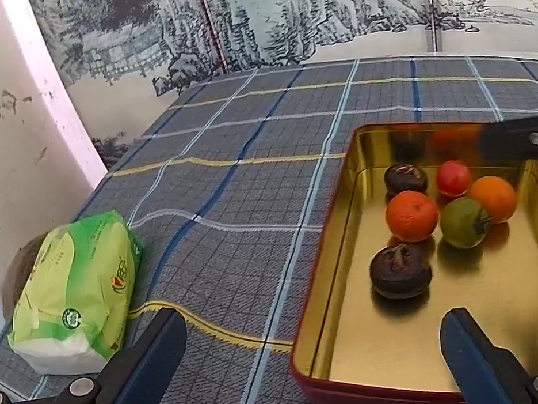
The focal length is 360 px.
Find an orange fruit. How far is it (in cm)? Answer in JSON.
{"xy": [409, 212], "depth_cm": 24.5}
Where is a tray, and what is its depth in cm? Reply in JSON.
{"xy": [365, 358], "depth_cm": 20.1}
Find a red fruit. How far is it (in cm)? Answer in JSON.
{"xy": [454, 176], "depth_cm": 27.5}
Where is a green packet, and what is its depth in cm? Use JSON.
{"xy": [74, 303], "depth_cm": 21.1}
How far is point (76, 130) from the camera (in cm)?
88.2
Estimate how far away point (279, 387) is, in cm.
19.6
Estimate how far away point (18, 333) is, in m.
0.188
